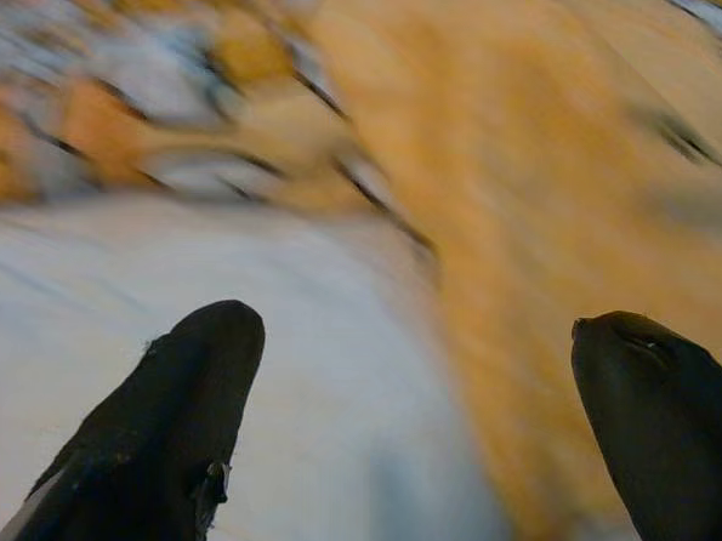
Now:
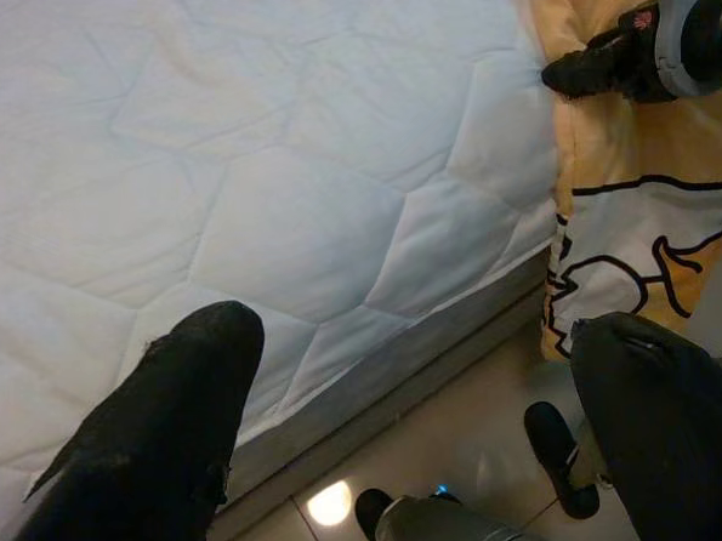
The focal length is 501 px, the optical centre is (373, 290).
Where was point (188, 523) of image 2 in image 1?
on the gripper
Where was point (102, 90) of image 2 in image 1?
out of view
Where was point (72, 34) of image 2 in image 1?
out of view
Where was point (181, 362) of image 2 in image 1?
on the gripper
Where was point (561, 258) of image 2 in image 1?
out of view
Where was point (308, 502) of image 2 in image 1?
out of view
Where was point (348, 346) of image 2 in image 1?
out of view
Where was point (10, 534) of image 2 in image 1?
on the gripper
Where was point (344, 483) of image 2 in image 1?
out of view
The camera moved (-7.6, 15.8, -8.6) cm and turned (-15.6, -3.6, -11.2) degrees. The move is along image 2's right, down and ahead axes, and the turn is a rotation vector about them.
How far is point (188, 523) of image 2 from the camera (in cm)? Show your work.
Match in image 1: it moves with the camera, so can't triangulate
Depth by eye ≈ 6.9 cm
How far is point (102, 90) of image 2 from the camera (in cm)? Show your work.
Match in image 1: out of view, so can't triangulate
Depth by eye ≈ 35.1 cm
